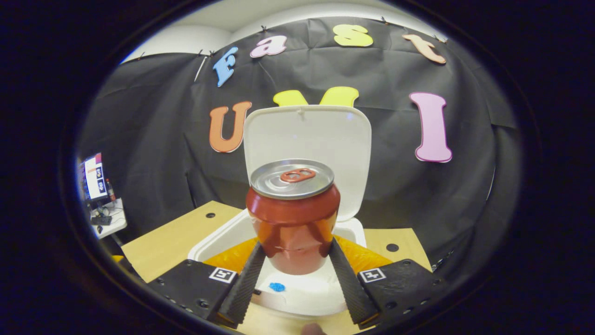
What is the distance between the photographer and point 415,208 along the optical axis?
46.7 centimetres

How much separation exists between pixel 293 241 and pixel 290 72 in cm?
71.4

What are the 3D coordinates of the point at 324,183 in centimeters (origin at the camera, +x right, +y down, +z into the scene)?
(1.5, 0.6, 8.9)

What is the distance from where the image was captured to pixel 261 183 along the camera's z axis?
0.293 ft

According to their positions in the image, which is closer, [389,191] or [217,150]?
[389,191]

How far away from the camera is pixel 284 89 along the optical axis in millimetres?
548

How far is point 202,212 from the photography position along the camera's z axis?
0.697 m

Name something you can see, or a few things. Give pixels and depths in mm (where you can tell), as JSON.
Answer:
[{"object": "garbage bin", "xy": [316, 288]}, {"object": "crumpled paper", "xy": [277, 286]}, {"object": "pop can", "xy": [293, 214], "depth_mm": 80}]

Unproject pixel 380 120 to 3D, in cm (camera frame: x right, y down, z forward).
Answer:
(29.1, -22.1, 44.6)

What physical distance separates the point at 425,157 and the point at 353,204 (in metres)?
0.419

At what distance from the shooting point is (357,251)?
10.1 centimetres

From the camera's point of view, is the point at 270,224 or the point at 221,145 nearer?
the point at 270,224

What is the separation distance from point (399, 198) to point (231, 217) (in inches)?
30.90

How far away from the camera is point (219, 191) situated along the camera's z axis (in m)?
0.828

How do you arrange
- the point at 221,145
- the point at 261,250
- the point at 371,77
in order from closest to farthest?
1. the point at 261,250
2. the point at 371,77
3. the point at 221,145

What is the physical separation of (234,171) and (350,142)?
694mm

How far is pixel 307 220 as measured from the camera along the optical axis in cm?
8.0

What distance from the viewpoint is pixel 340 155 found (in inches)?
7.86
